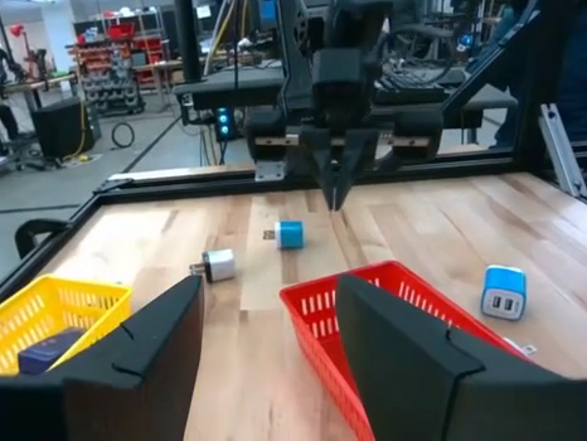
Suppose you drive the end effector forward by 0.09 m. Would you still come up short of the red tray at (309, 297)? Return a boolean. true
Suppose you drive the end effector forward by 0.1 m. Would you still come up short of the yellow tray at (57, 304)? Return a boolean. true
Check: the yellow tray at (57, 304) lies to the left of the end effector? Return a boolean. true
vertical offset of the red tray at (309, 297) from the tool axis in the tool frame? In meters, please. 0.121 m down
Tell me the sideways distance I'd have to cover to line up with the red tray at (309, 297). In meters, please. 0.050 m to the right
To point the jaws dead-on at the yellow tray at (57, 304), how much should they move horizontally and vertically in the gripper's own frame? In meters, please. 0.185 m to the left; 0.159 m down
